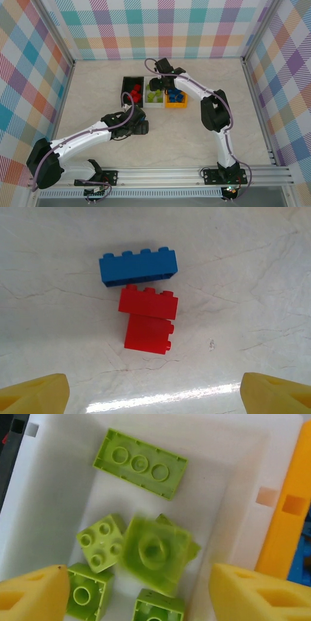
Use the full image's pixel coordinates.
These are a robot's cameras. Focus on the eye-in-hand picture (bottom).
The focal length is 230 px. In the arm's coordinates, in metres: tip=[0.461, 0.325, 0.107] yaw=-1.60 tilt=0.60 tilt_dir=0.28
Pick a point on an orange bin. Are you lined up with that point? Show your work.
Orange bin: pixel (293, 506)
Spot straight below the gripper: (154, 557)
Offset right in the image ≈ 0.060 m
Offset up in the image ≈ 0.028 m
Image right, in the arm's axes = (cos(yaw), sin(yaw)) = (cos(-1.60), sin(-1.60)) = (-0.029, -1.000)
Image up, in the arm's axes = (-sin(yaw), cos(yaw)) = (1.000, -0.029)
Move = offset right · image right + offset up · image up = 0.060 · (-0.029, -1.000) + 0.028 · (1.000, -0.029) = (0.026, -0.061) m
Target = tip + move = (0.461, 0.325) + (0.026, -0.061) = (0.487, 0.264) m
Distance to move = √(0.026² + (-0.061)²) = 0.066 m
Lined up (within 0.02 m)? 0.066 ≥ 0.02, so no
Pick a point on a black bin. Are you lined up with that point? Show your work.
Black bin: pixel (7, 464)
Spot straight below the gripper: (154, 557)
Offset right in the image ≈ -0.071 m
Offset up in the image ≈ 0.052 m
Image right, in the arm's axes = (cos(yaw), sin(yaw)) = (cos(-1.60), sin(-1.60)) = (-0.029, -1.000)
Image up, in the arm's axes = (-sin(yaw), cos(yaw)) = (1.000, -0.029)
Move = offset right · image right + offset up · image up = -0.071 · (-0.029, -1.000) + 0.052 · (1.000, -0.029) = (0.054, 0.069) m
Target = tip + move = (0.461, 0.325) + (0.054, 0.069) = (0.515, 0.394) m
Distance to move = √(0.054² + 0.069²) = 0.088 m
Lined up (within 0.02 m)? 0.088 ≥ 0.02, so no
